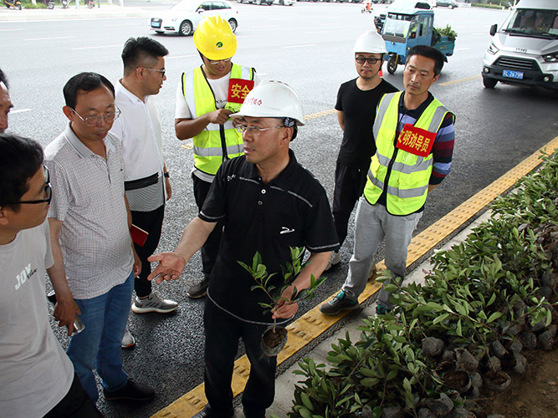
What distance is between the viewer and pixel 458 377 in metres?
2.36

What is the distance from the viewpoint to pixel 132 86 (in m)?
3.19

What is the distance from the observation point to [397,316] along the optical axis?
328 centimetres

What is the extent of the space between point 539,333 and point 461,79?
1258cm

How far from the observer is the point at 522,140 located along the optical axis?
864 cm

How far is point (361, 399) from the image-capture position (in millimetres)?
2214

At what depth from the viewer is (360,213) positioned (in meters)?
3.59

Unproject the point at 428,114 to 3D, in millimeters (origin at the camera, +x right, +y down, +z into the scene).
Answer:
(1039, -653, 3257)

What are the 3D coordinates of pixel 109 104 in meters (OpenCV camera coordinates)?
(-0.90, -0.56, 2.46)

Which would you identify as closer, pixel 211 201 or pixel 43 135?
pixel 211 201

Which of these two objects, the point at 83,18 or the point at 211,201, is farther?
the point at 83,18

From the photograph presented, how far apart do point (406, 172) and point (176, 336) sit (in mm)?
2076

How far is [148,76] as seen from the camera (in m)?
3.20

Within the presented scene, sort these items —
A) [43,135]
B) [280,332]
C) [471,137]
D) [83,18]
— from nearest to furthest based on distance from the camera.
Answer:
[280,332]
[43,135]
[471,137]
[83,18]

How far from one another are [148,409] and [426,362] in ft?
5.56

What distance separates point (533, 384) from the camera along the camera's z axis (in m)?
2.57

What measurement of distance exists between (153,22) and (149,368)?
642 inches

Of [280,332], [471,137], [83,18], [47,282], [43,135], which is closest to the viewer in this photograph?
[280,332]

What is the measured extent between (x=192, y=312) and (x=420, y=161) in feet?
6.93

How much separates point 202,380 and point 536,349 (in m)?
2.10

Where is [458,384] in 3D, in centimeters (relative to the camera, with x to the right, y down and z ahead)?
(89, 88, 234)

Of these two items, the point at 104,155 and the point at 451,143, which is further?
the point at 451,143

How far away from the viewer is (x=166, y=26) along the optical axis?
54.9ft
